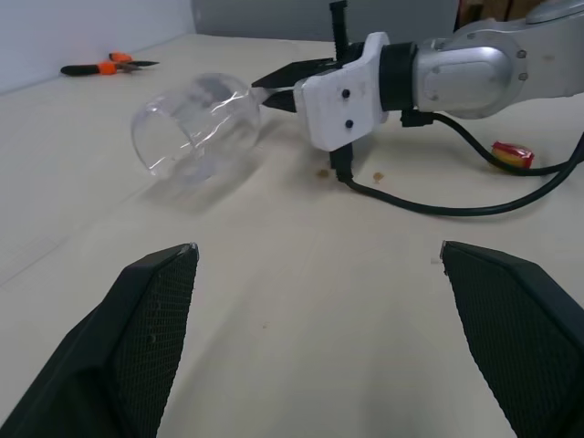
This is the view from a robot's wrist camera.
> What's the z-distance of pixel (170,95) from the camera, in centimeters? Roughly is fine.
27
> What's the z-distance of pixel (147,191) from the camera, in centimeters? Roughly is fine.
31
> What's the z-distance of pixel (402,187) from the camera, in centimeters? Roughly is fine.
28
